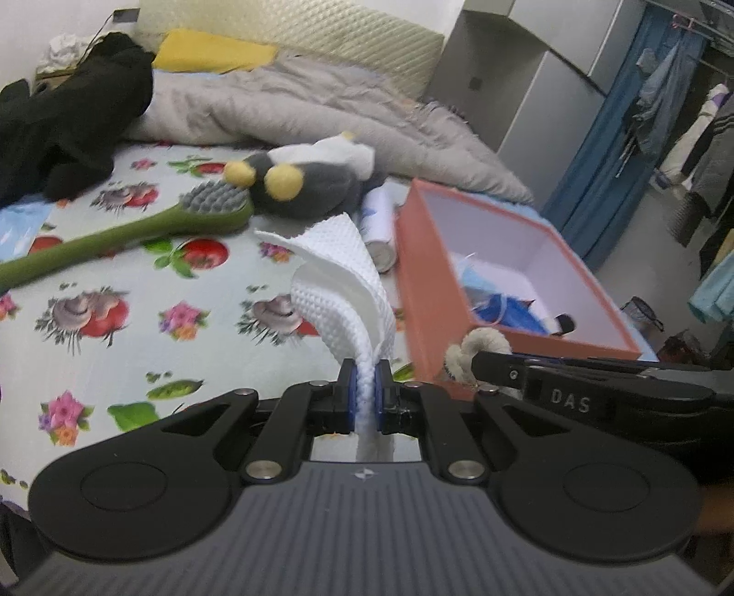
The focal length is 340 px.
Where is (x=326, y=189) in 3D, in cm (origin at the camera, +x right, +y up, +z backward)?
(-5.7, 14.3, -48.5)

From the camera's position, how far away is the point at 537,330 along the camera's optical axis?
0.393 m

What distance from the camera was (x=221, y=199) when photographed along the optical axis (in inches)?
17.76

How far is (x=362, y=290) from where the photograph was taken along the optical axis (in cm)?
17.2

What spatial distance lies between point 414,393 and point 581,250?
8.512 ft

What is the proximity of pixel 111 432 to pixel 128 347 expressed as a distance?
0.097 m

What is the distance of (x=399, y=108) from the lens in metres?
1.051

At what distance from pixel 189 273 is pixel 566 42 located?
7.566 ft

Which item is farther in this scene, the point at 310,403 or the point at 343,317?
the point at 343,317

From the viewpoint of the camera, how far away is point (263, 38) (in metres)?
1.479

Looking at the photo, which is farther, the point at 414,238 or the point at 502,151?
the point at 502,151

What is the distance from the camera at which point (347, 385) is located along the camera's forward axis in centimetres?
11.1

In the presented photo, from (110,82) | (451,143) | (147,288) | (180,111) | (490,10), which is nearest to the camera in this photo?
(147,288)

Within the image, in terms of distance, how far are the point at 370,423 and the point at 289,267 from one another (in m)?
0.360

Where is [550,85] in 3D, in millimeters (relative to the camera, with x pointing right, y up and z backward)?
(1155, 1261, -1637)

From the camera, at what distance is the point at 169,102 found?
2.075 feet

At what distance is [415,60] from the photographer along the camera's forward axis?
5.859 feet

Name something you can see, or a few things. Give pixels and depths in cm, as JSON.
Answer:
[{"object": "green long-handled brush", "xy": [137, 229], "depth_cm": 38.7}, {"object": "grey duvet", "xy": [321, 119], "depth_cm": 73.7}, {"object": "white waffle-weave cloth", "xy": [342, 284], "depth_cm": 17.7}, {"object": "white can", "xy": [381, 229], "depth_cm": 51.2}]
